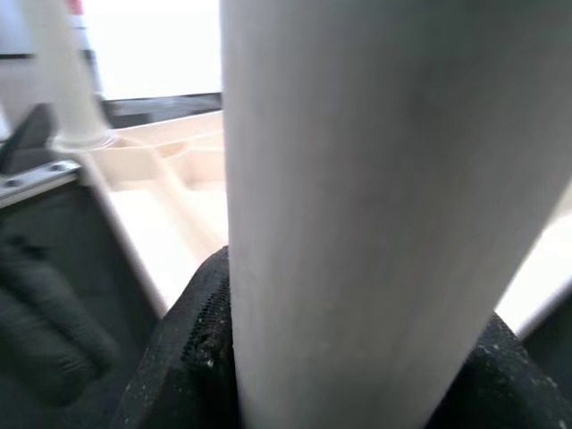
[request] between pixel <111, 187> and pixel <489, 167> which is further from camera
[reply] pixel <111, 187>
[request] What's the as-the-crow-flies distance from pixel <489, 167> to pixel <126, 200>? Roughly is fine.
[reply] ~297 millimetres
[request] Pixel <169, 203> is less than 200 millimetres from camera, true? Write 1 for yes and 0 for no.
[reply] 0
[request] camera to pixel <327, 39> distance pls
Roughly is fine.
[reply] ~39 millimetres
